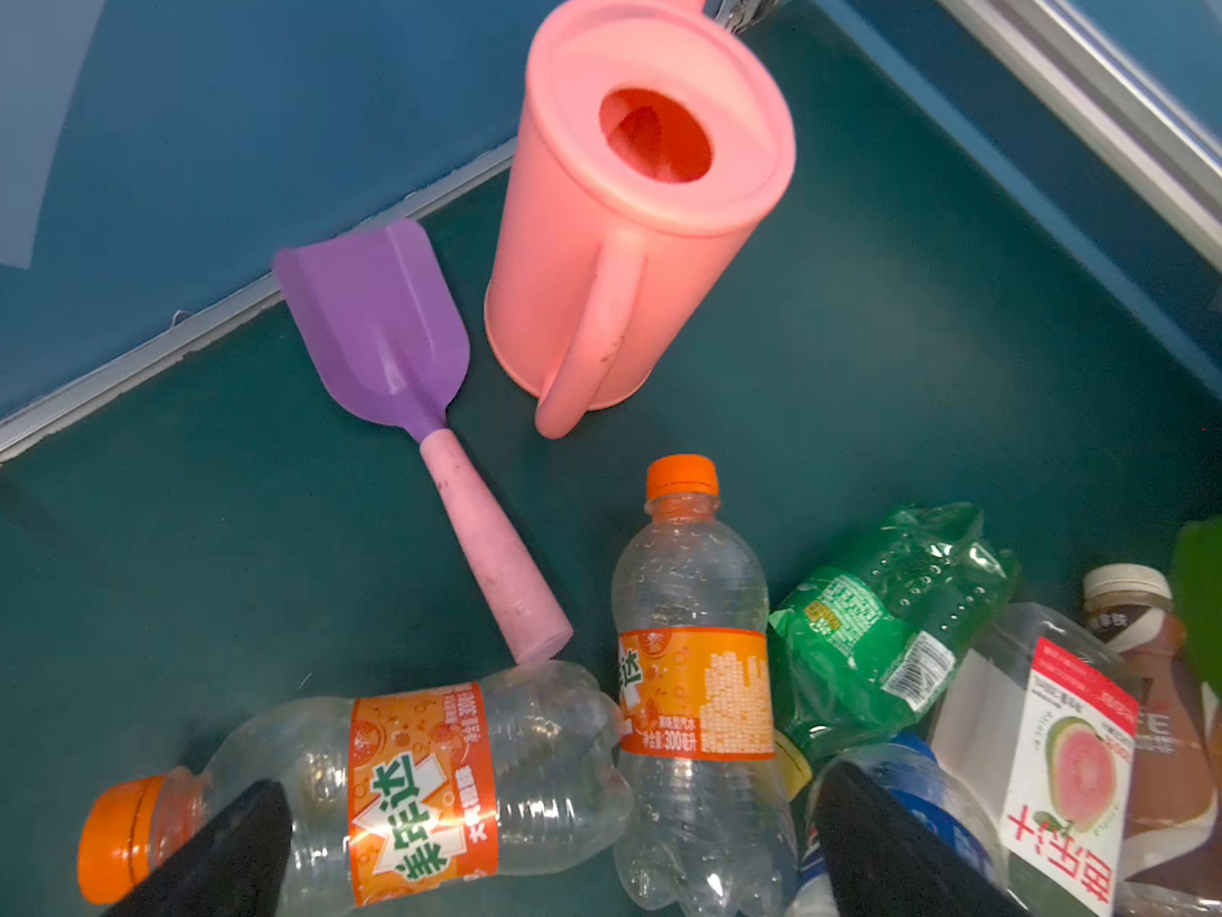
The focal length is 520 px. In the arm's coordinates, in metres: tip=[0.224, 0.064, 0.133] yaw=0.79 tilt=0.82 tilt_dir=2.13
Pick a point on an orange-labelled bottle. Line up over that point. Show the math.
Orange-labelled bottle: at (423, 791)
Where the gripper would land: (485, 762)
Gap right in the image: about -0.018 m
Gap up in the image: about -0.006 m
Image right, in the arm's axes = (cos(yaw), sin(yaw)) = (cos(0.79), sin(0.79)) = (0.704, 0.710)
Image up, in the arm's axes = (-sin(yaw), cos(yaw)) = (-0.710, 0.704)
Move = gap right * image right + gap up * image up = -0.018 * (0.704, 0.710) + (-0.006) * (-0.710, 0.704) = (-0.008, -0.017) m
New position = tip + move = (0.224, 0.064) + (-0.008, -0.017) = (0.216, 0.047) m
Distance to move = sqrt((-0.008)^2 + (-0.017)^2) = 0.019 m
Lined up already (within 0.02 m)? 0.019 < 0.02, so yes
